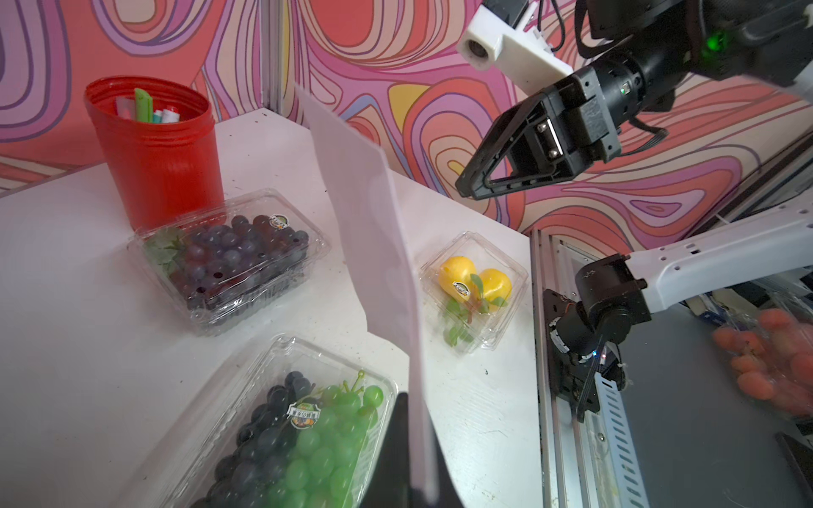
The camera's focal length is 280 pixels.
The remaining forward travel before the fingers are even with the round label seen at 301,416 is 0.085 m.
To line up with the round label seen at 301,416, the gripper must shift left.
